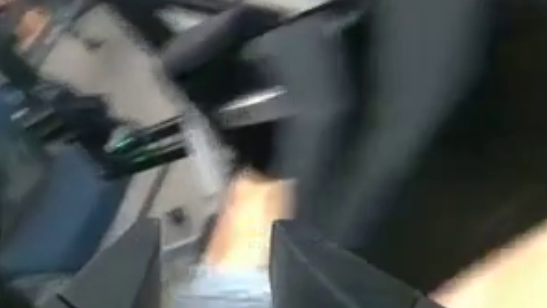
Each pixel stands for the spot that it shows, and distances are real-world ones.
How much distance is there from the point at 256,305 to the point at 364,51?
62 millimetres

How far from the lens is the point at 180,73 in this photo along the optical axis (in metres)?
0.212

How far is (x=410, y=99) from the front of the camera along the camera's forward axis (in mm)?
133

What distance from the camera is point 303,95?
0.481 ft

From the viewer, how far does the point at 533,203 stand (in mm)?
144

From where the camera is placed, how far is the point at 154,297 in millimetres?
89

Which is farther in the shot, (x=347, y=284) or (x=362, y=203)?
(x=362, y=203)

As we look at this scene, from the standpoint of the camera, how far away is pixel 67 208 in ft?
5.817

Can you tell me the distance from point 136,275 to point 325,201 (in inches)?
2.31

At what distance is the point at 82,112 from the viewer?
854 millimetres

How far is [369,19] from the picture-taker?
0.472ft

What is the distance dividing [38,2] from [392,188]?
210.03 inches

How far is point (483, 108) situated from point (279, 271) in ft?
0.197

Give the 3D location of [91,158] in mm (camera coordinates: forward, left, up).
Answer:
(892, 277, -7)

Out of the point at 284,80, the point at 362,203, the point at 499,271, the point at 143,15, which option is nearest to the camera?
the point at 362,203

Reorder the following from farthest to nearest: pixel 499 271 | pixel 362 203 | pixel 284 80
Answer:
pixel 499 271, pixel 284 80, pixel 362 203

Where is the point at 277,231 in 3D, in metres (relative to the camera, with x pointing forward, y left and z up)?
(0.104, 0.000, -0.013)

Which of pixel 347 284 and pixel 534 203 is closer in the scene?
pixel 347 284

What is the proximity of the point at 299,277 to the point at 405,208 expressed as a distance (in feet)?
0.154

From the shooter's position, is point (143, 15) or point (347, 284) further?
point (143, 15)

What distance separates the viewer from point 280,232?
0.103 m

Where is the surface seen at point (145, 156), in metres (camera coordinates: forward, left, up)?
(0.851, 0.184, -0.004)
